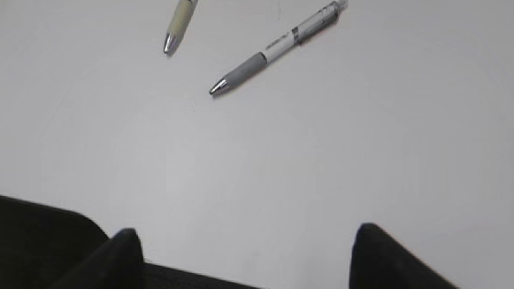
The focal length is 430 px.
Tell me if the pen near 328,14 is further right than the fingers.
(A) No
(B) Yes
B
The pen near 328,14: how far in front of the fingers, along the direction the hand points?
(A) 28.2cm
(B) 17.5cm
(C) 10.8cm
A
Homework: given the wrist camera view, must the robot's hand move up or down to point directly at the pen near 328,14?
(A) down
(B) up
B
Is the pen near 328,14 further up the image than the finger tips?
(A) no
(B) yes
B
